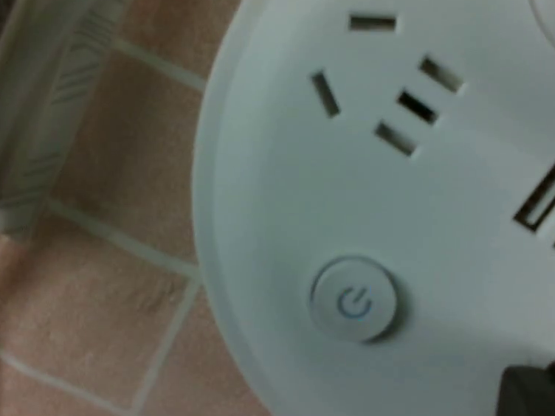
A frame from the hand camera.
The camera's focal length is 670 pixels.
depth of the point at (55, 405) (centimetres): 16
the point at (81, 388) distance from viewpoint (centimetres): 16
depth offset the point at (204, 302) relative to the point at (553, 156) (centimetres): 4
lens-to-point at (550, 122) distance (centimetres): 12
the point at (414, 299) depth from viewpoint (centimetres): 13
distance camera to the point at (504, 375) (centimetres): 12
